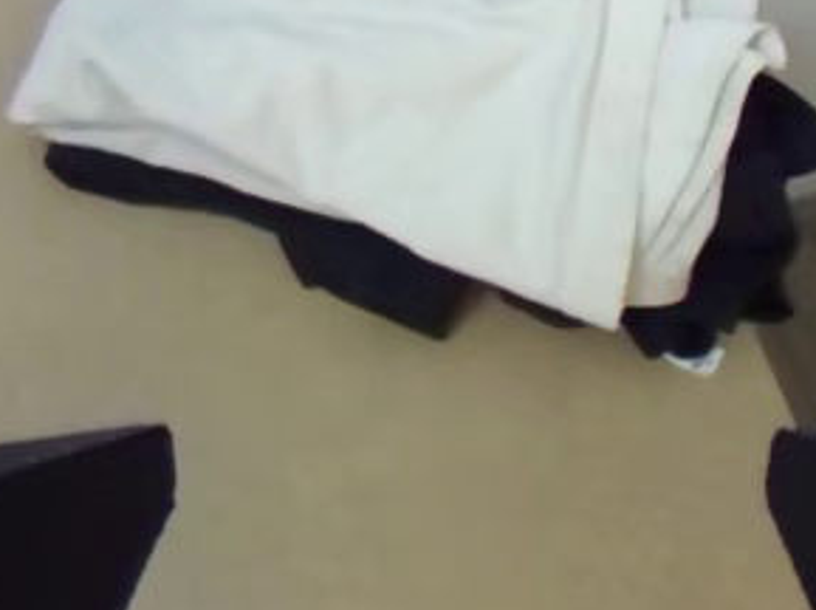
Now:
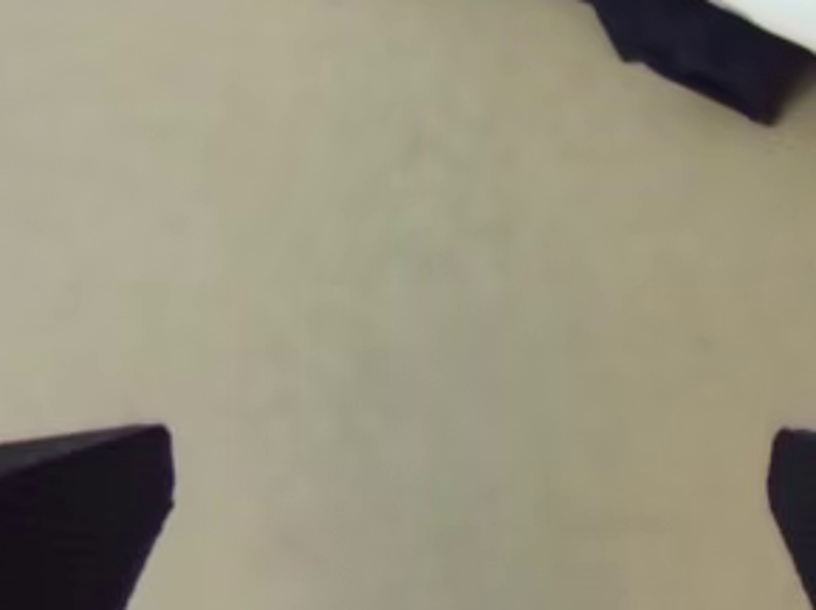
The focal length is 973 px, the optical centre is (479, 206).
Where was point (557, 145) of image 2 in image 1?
[245, 370]
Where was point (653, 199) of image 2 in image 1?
[335, 416]
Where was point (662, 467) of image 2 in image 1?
out of view
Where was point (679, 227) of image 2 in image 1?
[359, 441]
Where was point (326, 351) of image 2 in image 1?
hidden
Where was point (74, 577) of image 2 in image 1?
on the gripper
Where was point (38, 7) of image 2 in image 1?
out of view
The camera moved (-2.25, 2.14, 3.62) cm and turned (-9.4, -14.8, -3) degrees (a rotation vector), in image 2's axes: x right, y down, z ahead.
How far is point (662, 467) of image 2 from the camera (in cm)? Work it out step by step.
In image 1: out of view, so can't triangulate
Estimated depth ≈ 29.4 cm
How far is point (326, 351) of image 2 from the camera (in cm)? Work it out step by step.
In image 1: hidden, so can't triangulate
Estimated depth ≈ 31.6 cm
